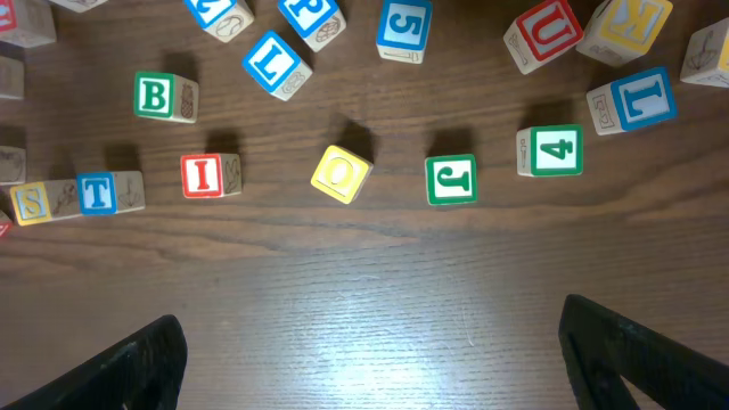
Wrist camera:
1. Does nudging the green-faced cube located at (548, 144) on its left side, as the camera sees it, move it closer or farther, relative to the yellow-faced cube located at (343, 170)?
farther
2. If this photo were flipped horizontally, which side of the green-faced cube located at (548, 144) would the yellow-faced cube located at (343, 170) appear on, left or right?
right
